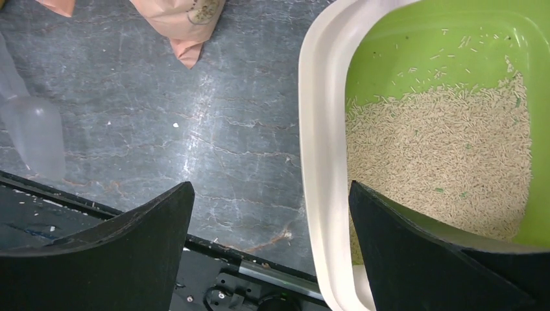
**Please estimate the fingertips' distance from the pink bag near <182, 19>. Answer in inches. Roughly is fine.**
9

